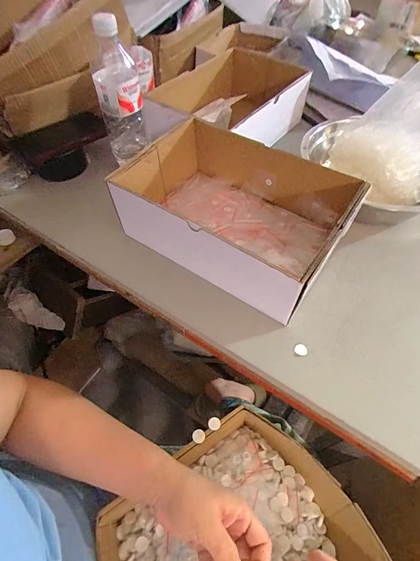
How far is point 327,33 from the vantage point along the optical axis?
0.931 m

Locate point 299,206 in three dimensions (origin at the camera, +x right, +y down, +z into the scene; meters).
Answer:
(0.140, -0.115, 0.487)

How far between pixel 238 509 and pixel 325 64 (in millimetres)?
785

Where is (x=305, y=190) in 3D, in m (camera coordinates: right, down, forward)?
(0.140, -0.133, 0.463)

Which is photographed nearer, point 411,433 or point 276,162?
point 411,433

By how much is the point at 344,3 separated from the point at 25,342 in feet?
4.943

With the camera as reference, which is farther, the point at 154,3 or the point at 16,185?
the point at 154,3

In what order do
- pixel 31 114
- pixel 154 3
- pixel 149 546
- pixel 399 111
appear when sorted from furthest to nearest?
1. pixel 154 3
2. pixel 31 114
3. pixel 399 111
4. pixel 149 546

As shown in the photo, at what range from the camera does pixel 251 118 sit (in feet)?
1.713

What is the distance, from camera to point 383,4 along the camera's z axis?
3.599 ft

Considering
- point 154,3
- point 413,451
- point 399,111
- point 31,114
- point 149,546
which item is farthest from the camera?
point 154,3

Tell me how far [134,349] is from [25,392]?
71.2 cm

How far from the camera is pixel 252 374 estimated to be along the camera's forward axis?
38.4cm

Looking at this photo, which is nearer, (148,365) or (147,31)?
(147,31)

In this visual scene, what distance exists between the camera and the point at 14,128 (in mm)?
543

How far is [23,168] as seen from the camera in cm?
56.1

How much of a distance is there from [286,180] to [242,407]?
0.329 metres

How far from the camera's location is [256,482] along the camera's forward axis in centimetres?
39.0

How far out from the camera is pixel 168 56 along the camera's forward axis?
760mm

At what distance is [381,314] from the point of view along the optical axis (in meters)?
0.414

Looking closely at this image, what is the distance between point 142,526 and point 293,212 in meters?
0.475

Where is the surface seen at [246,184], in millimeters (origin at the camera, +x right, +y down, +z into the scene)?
(62, -160, 522)

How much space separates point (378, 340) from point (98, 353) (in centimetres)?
90.7
